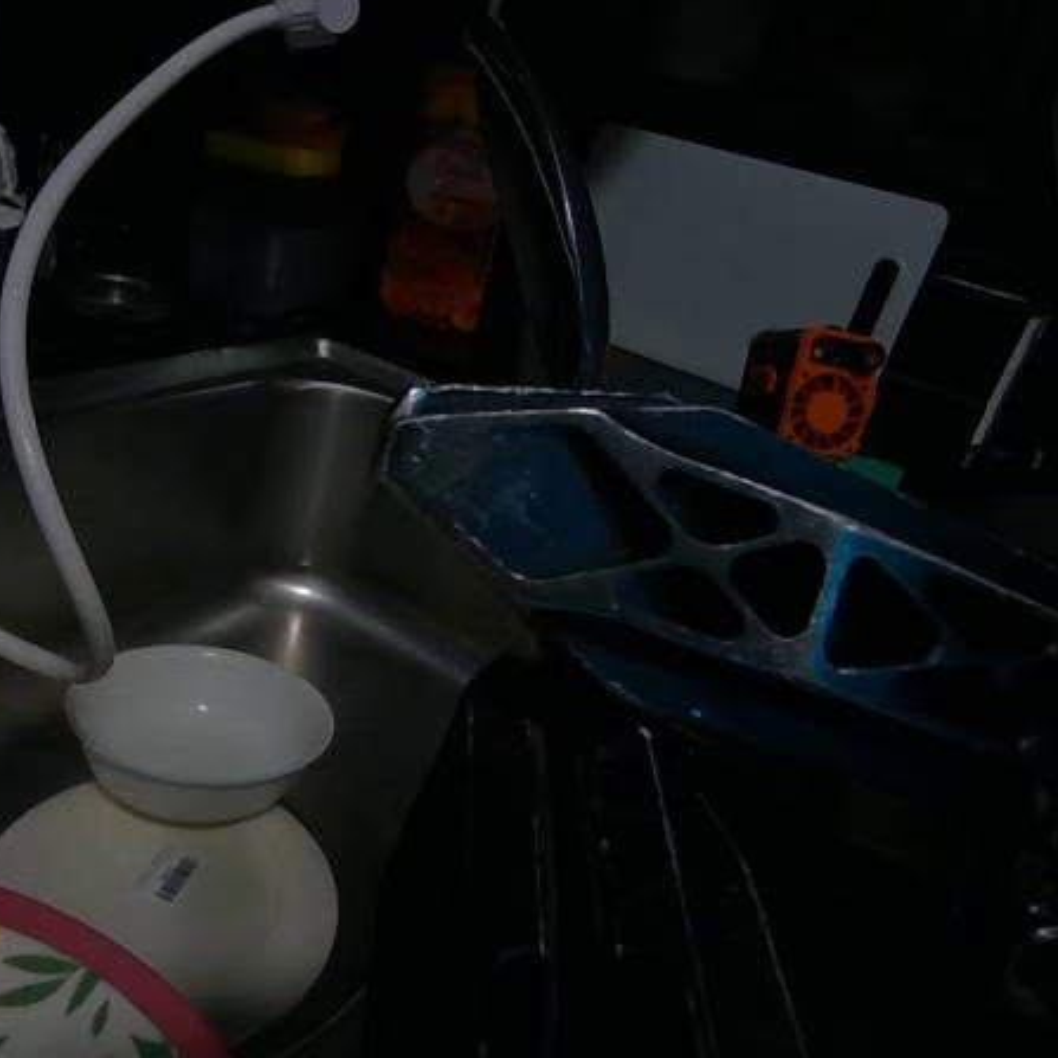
Can I get the width of the white bowl at 209,730? I need it in mm.

133 mm

Can you tell how far the white plate at 159,881 is from the camera? I need it in mm.

462 mm

